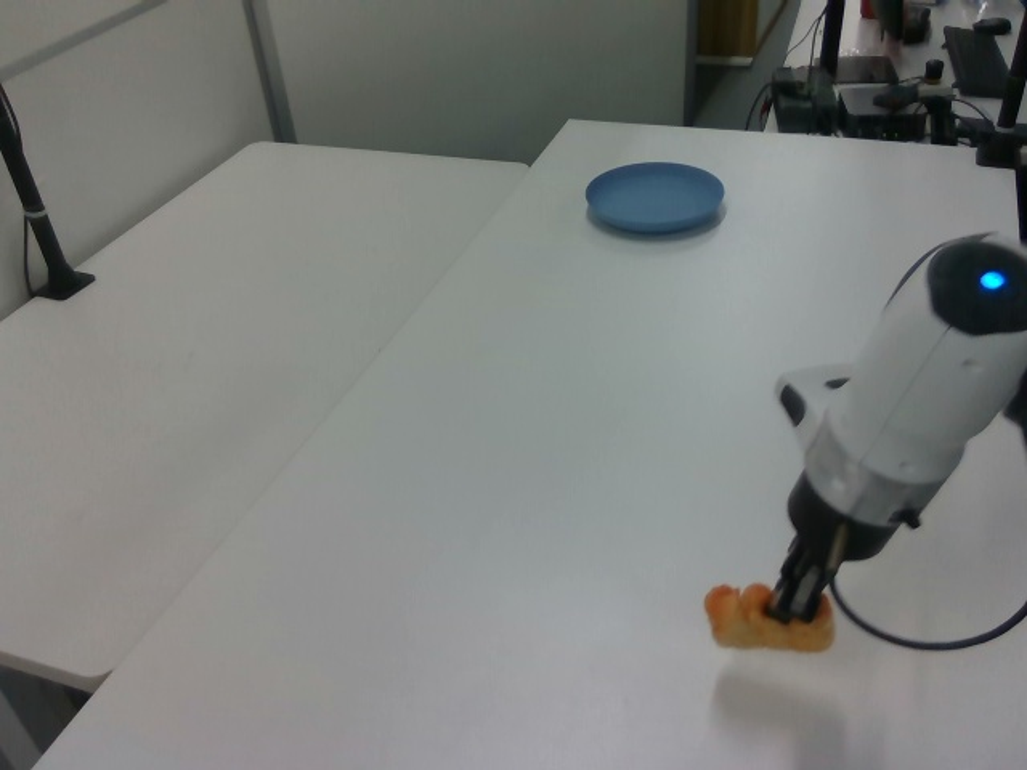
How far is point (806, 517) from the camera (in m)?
0.69
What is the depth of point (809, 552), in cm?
70.0
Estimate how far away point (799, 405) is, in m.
0.68
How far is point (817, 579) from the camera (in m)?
0.71
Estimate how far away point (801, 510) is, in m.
0.69
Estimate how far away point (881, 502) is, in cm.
63.0
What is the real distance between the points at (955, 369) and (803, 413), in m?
0.14
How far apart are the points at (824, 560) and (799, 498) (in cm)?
4.8
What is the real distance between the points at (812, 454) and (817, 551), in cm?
7.8
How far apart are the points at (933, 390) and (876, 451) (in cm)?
6.4
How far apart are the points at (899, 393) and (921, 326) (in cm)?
4.5
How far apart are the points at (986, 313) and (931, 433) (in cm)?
8.2
